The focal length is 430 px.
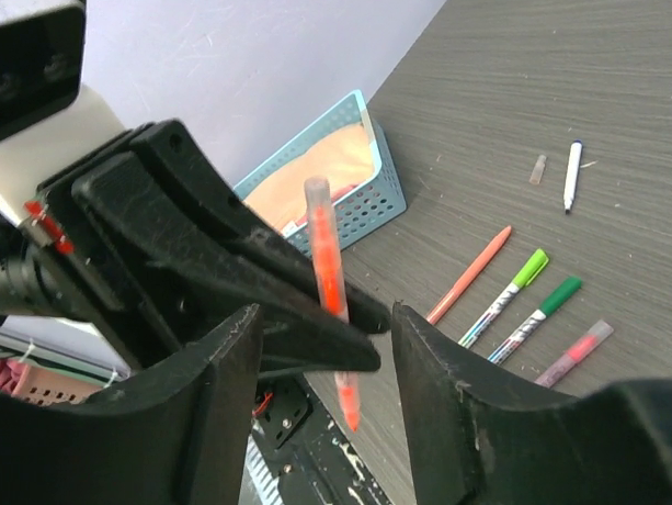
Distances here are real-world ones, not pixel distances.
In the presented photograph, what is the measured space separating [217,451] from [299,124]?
75.8cm

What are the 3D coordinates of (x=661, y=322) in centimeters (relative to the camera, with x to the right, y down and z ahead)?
(24.9, 5.3, 32.8)

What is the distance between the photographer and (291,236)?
0.570 meters

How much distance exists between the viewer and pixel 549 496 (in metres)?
0.049

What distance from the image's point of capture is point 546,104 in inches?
19.83

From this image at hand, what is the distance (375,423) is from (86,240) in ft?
1.226

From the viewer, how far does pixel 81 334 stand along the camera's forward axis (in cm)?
72.4

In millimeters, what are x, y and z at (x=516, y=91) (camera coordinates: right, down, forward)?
(228, -203, 545)

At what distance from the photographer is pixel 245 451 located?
0.120 metres

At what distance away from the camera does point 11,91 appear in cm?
12.8

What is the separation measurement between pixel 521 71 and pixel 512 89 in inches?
1.13

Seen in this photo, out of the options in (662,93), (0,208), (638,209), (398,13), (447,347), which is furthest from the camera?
(398,13)

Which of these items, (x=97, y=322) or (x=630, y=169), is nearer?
(x=97, y=322)

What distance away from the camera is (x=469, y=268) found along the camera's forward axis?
0.452 metres

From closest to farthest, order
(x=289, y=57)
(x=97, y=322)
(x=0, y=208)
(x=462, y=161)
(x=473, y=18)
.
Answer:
(x=0, y=208)
(x=97, y=322)
(x=462, y=161)
(x=473, y=18)
(x=289, y=57)

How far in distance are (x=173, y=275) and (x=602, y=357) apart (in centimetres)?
33.6

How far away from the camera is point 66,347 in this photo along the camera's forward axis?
72.0cm

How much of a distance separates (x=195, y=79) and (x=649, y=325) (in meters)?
0.670

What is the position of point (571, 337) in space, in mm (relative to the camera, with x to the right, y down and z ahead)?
(200, 72, 364)

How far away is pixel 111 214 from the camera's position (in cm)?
13.7

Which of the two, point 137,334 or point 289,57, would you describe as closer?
point 137,334

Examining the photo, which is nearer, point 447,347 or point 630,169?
point 447,347
